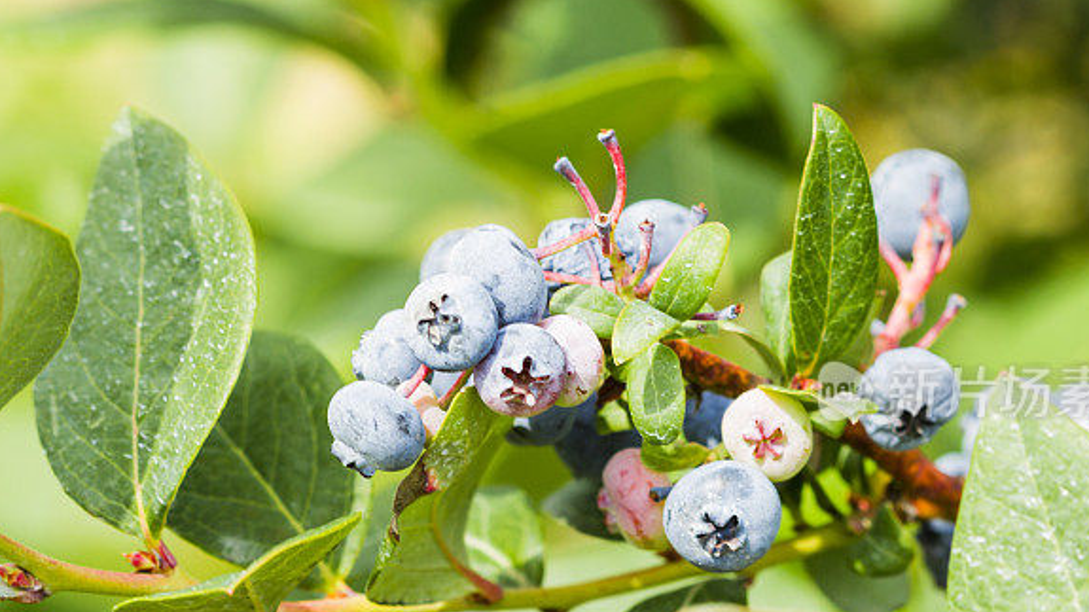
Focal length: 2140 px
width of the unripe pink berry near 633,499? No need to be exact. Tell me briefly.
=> 13 mm or so.
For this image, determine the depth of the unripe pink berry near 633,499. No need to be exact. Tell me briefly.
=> Somewhere near 271 mm.
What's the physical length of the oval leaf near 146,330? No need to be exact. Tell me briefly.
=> Approximately 52 mm.
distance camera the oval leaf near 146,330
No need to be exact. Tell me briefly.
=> I'd estimate 277 mm.
